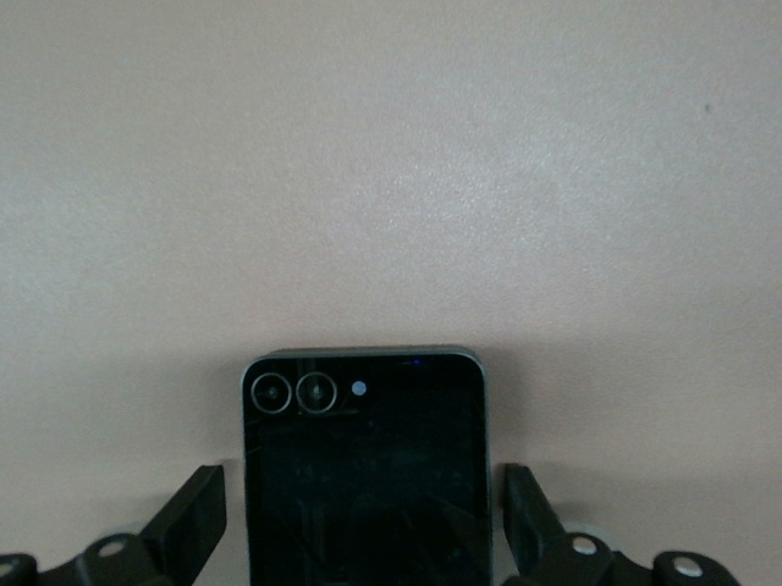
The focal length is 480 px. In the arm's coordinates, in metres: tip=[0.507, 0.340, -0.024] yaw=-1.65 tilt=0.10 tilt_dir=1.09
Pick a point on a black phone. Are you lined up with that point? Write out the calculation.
Black phone: pixel (368, 460)
Spot straight below the gripper: (365, 477)
Error right in the image ≈ 0.006 m
Error up in the image ≈ 0.018 m
Image right, in the arm's axes = (cos(yaw), sin(yaw)) = (cos(-1.65), sin(-1.65)) = (-0.079, -0.997)
Image up, in the arm's axes = (-sin(yaw), cos(yaw)) = (0.997, -0.079)
Move = error right × image right + error up × image up = 0.006 × (-0.079, -0.997) + 0.018 × (0.997, -0.079) = (0.017, -0.007) m
Target = tip + move = (0.507, 0.340) + (0.017, -0.007) = (0.524, 0.333) m
Distance to move = √(0.017² + (-0.007)²) = 0.018 m
Lined up (within 0.02 m)? 0.018 < 0.02, so yes
